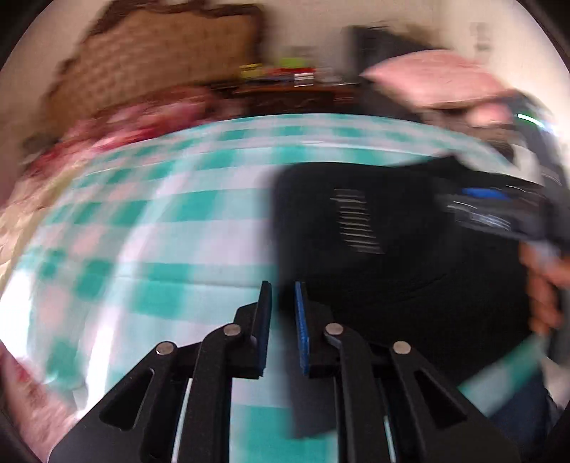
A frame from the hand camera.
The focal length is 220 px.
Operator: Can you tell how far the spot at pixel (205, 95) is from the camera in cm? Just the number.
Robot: 83.3
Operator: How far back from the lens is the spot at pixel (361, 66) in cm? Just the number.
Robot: 83.6
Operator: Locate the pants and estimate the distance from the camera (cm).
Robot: (392, 256), 14.7 centimeters
